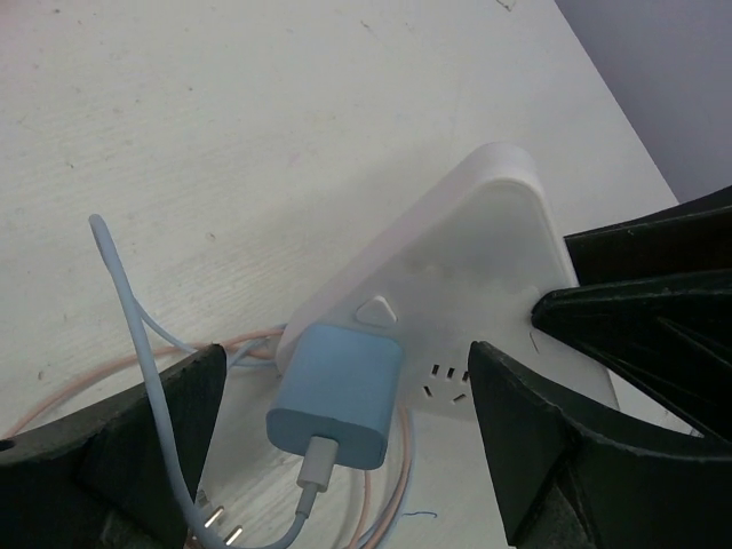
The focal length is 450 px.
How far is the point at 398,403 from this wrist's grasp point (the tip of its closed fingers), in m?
0.054

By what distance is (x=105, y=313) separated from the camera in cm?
21.2

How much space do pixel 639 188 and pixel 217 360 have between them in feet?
1.527

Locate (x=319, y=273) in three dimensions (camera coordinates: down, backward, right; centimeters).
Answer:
(-0.3, -26.8, -3.2)

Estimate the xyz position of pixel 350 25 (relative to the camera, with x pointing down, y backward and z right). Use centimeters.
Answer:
(-19.0, -33.3, -1.7)

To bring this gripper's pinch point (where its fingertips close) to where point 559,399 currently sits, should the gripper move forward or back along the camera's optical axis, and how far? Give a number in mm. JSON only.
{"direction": "back", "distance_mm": 53}

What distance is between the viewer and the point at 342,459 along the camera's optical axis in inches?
5.99

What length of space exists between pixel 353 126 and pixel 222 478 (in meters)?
0.231

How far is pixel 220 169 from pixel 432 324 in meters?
0.165

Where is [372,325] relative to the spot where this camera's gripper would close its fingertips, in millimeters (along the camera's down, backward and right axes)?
(-7, -20, 8)

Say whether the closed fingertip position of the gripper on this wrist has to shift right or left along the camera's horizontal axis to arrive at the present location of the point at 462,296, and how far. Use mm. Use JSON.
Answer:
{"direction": "right", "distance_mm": 39}

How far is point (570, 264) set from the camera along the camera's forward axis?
0.147 m

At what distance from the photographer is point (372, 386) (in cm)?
15.4

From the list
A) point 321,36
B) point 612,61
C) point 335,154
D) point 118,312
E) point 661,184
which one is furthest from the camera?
point 612,61

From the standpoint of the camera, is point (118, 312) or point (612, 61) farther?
point (612, 61)

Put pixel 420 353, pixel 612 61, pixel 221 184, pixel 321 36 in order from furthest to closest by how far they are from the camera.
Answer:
pixel 612 61
pixel 321 36
pixel 221 184
pixel 420 353

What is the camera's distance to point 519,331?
0.523 feet

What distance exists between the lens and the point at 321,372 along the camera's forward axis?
0.156 meters

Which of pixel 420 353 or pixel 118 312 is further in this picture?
pixel 118 312

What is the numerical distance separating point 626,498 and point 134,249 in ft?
0.759

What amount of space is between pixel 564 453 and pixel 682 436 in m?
0.019

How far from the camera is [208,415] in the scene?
0.433ft

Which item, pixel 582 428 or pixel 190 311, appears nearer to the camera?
pixel 582 428

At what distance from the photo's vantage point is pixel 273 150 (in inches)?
10.89

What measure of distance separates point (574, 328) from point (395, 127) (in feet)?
0.735

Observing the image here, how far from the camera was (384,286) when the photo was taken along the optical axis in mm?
158

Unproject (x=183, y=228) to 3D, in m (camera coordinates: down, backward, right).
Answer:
(-0.027, -0.239, -0.102)
